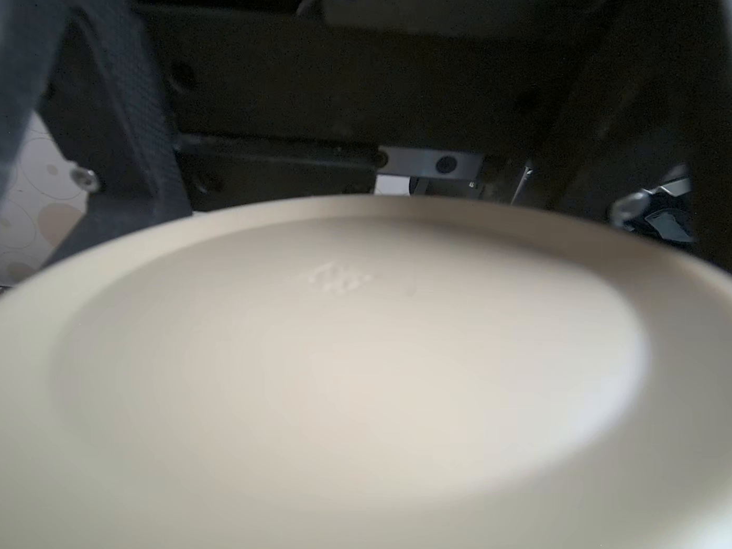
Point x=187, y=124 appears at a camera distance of 0.092 metres.
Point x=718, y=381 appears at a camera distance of 0.037 metres.
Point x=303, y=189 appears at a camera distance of 0.099 metres.
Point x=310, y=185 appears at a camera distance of 0.098 metres.
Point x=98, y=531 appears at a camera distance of 0.024 metres.
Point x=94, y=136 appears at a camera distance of 0.076 metres.
